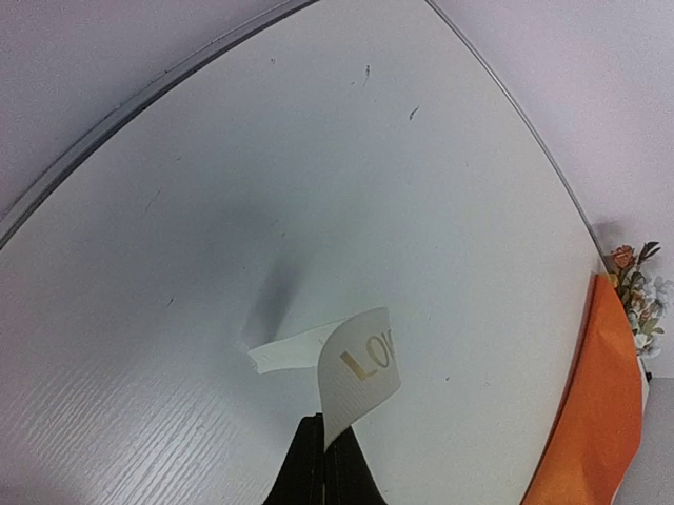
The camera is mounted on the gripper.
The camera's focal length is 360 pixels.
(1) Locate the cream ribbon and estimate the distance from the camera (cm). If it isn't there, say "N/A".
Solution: (357,368), 9.9 cm
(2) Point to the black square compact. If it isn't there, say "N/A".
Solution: N/A
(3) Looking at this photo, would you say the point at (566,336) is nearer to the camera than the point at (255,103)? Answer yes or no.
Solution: no
